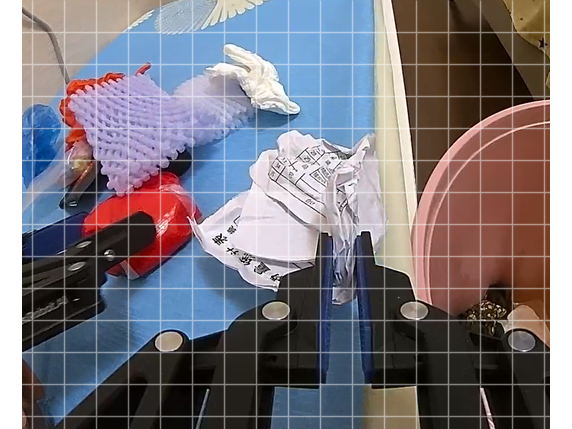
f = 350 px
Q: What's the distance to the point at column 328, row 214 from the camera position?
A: 140 mm
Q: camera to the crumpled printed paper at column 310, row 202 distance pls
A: 156 mm
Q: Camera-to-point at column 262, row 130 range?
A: 246 mm
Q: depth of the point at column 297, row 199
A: 159 mm
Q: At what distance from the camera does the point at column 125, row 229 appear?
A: 163 mm
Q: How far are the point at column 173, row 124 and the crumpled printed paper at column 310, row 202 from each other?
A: 122 mm
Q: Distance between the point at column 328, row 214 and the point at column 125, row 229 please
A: 101 mm
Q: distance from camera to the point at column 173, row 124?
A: 221 mm
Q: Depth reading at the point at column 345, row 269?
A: 123 mm
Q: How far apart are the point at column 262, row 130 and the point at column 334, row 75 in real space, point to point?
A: 70 mm
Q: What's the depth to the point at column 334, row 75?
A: 250 mm
